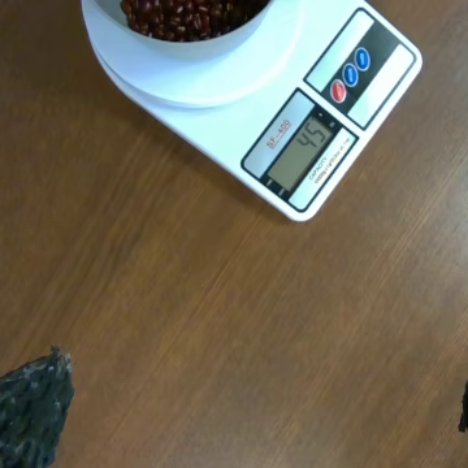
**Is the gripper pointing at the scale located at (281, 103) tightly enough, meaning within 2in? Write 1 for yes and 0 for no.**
1

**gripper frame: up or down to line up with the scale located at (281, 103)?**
up

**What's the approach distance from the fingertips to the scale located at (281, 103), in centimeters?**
22.7

